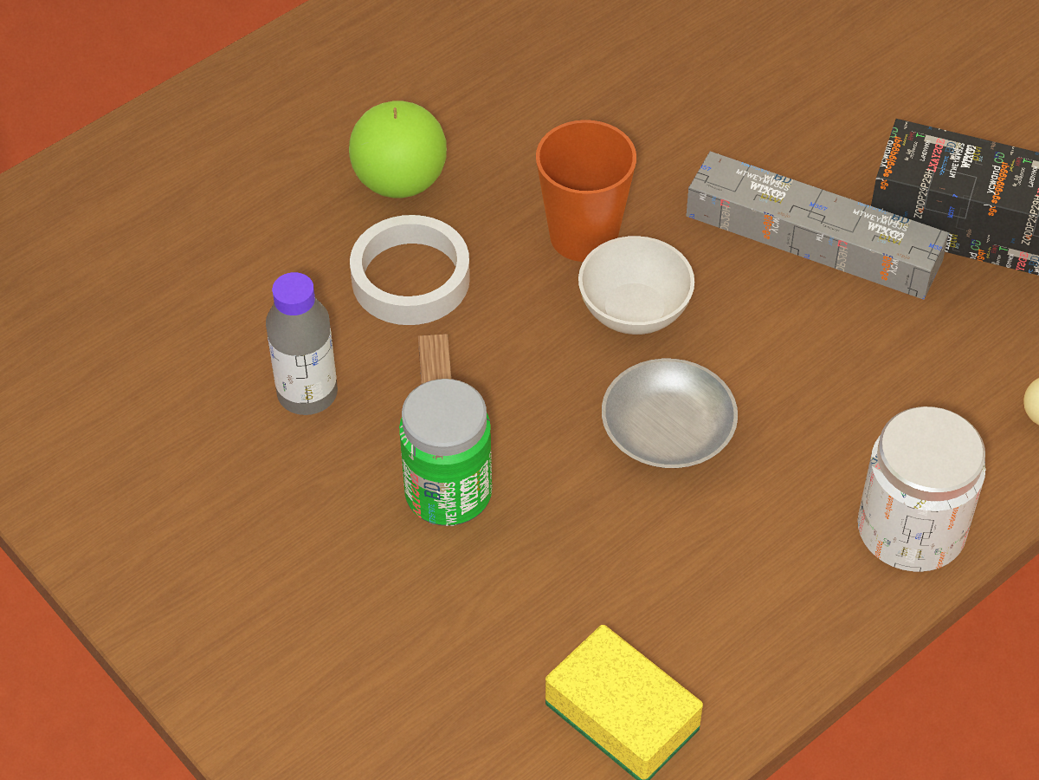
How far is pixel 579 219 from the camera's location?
167.6 cm

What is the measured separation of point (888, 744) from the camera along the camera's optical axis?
2496 mm

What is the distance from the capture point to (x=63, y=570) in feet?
5.09

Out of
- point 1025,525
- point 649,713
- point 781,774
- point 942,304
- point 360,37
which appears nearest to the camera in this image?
point 649,713

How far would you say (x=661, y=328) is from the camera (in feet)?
5.43

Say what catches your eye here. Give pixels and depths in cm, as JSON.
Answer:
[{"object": "block", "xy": [434, 357], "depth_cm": 163.3}, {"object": "sponge", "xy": [623, 704], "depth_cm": 144.1}]

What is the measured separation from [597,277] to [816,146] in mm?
246

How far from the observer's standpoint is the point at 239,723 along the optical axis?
1476 mm

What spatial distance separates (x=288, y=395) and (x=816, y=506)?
0.41 metres

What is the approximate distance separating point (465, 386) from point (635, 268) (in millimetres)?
246

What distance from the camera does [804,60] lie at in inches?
73.44

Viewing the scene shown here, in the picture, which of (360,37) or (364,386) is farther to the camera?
(360,37)

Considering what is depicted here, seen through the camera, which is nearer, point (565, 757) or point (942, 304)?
point (565, 757)

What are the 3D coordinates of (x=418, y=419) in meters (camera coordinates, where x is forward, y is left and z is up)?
(1.503, 0.071, -0.020)

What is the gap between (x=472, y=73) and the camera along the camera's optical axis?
185.8cm

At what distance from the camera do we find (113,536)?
5.147 ft

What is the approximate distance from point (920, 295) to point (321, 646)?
0.56m

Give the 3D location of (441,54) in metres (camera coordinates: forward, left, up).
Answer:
(1.872, 0.069, 0.295)
